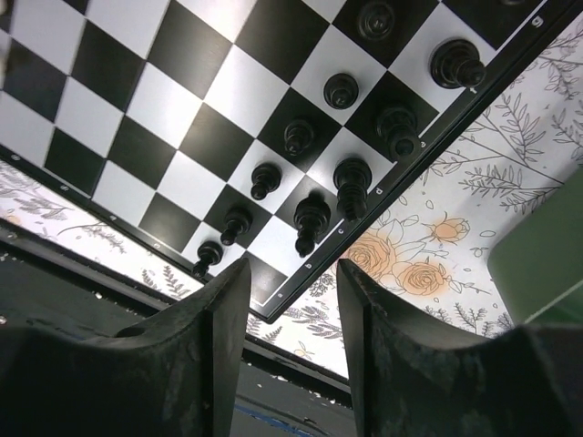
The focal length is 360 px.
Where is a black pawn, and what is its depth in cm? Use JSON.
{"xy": [238, 218], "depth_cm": 20.0}
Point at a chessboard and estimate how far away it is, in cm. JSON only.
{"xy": [228, 131], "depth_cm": 18.3}
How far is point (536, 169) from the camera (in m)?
0.19
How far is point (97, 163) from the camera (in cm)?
20.4
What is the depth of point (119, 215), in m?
0.22
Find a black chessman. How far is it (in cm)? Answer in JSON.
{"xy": [352, 177], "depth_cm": 17.1}
